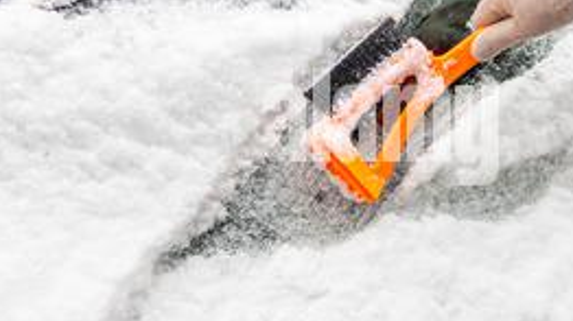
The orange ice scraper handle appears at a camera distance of 1.035 m.
